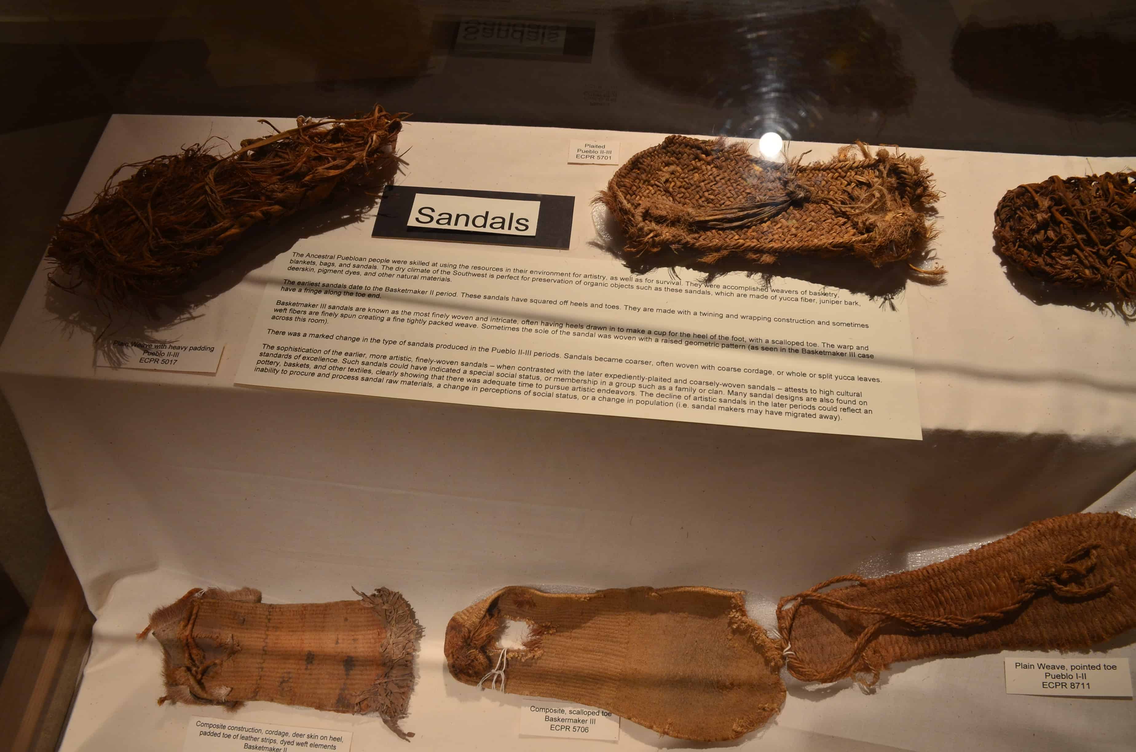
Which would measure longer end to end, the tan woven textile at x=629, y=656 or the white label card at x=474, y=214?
The tan woven textile.
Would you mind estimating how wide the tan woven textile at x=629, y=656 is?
About 9.7 cm.
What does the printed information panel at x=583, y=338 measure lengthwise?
About 43.6 cm.
